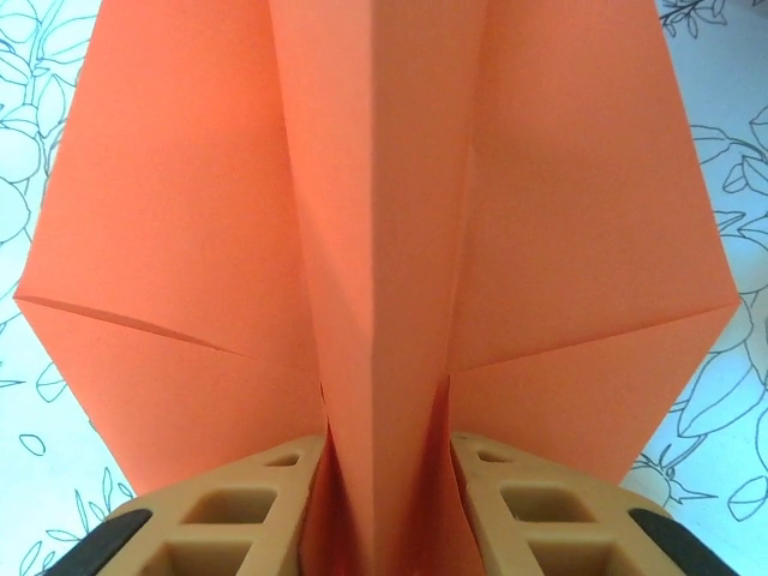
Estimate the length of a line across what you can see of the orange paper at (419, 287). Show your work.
True span ≈ 12.7 cm
Edges: (19, 287), (733, 287)
Span in pixels = 733 − 19 = 714 px
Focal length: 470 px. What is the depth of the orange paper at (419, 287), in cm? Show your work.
Depth = focal length × true span / span in pixels = 470 × 12.7 / 714 = 8.4 cm
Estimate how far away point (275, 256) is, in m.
0.083
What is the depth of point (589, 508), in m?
0.065
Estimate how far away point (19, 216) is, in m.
0.096
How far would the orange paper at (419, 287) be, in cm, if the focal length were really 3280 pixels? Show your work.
Depth = focal length × true span / span in pixels = 3280 × 12.7 / 714 = 58.3 cm
